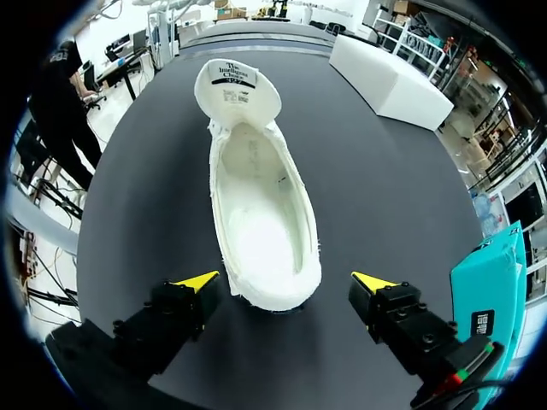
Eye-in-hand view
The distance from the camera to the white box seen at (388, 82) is 294 millimetres.
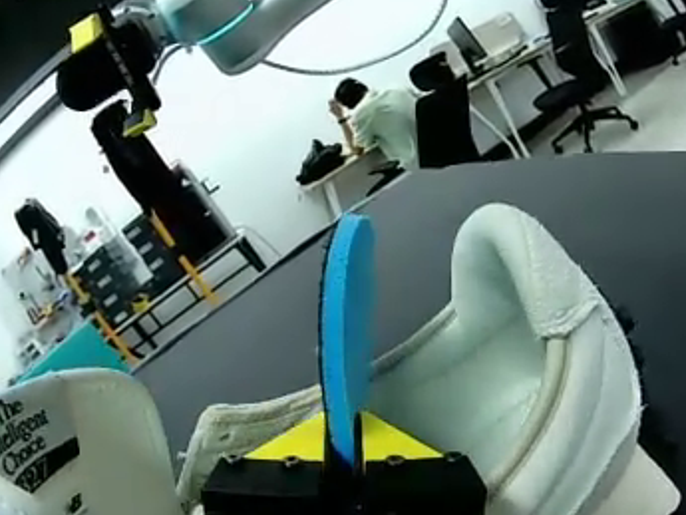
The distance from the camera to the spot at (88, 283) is 2470 millimetres.
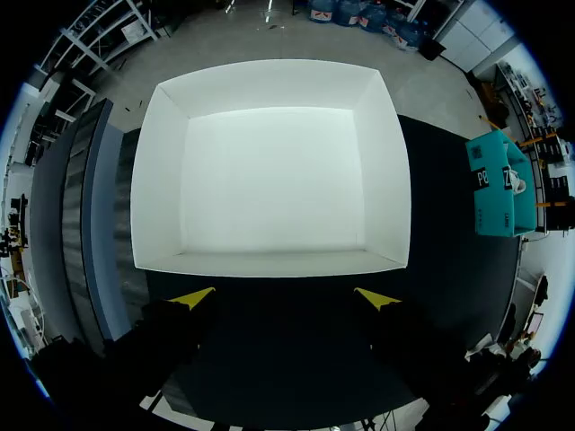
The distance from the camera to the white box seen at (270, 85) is 279 millimetres.
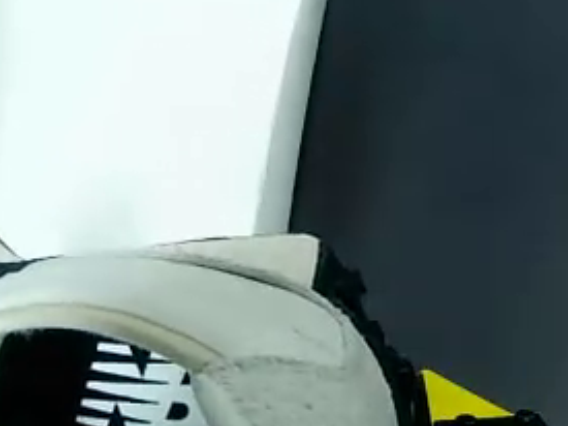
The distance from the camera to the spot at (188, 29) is 224 millimetres.
